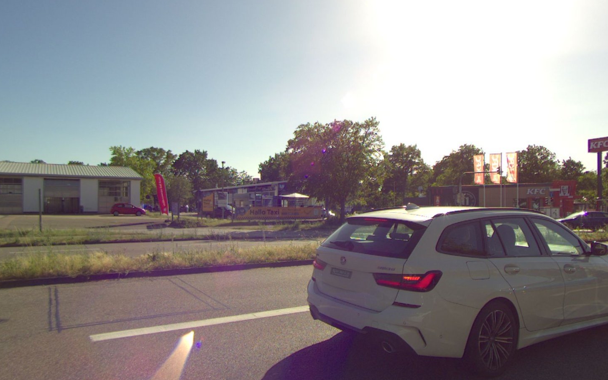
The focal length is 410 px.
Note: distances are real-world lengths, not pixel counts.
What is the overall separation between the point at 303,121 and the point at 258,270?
23801mm

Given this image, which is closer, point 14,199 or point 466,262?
point 466,262

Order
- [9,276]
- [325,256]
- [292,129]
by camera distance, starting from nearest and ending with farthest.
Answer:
1. [325,256]
2. [9,276]
3. [292,129]

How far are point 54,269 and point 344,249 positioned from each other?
243 inches

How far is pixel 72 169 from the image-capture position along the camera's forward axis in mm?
51573

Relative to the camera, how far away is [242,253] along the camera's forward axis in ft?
31.4

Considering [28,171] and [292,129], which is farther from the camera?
[28,171]

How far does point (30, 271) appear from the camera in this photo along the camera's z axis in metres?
7.13

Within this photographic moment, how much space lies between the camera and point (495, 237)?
4.15 metres

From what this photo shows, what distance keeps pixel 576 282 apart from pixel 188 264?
6.75 metres

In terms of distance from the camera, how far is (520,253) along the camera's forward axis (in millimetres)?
4052

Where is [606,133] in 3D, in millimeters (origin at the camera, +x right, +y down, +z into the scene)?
(57194, -10140, 80686)

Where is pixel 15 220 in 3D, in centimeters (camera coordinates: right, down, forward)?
(-1958, 201, 2708)

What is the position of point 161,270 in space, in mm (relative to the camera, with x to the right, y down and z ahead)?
(-2889, 1562, 8195)

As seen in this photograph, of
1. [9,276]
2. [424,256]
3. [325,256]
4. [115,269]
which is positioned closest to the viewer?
[424,256]

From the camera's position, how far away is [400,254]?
351cm

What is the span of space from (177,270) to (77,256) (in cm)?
198

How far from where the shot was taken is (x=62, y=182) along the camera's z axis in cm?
4963

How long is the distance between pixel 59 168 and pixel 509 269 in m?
57.4

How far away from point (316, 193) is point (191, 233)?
1197 cm

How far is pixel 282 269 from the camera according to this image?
8616mm

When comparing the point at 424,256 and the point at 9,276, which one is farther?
the point at 9,276

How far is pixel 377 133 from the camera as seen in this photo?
109ft
